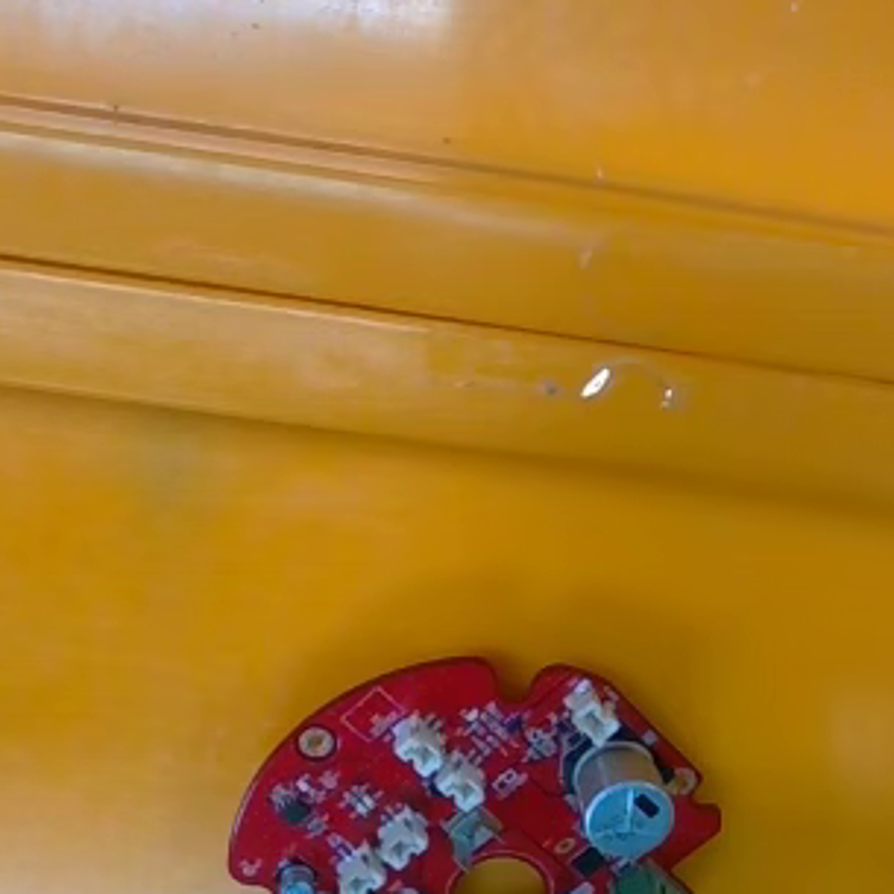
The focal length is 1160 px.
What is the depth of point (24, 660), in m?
0.22
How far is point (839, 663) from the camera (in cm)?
21.9
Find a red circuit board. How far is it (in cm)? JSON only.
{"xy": [338, 781], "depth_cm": 21.4}
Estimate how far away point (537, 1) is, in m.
0.19
